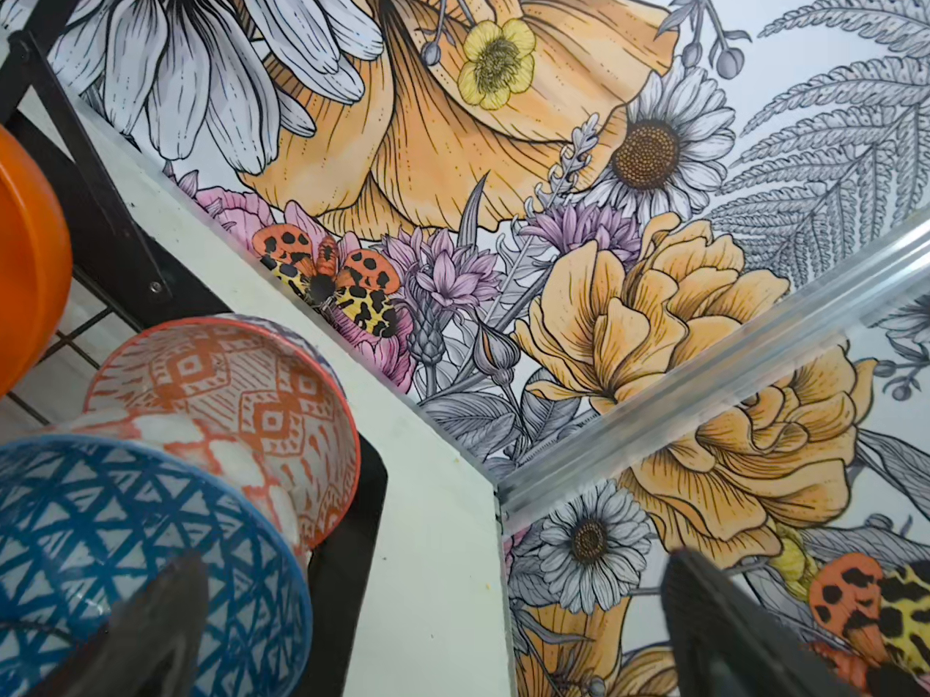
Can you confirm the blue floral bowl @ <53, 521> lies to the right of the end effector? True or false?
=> False
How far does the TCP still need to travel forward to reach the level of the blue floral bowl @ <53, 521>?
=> 2.5cm
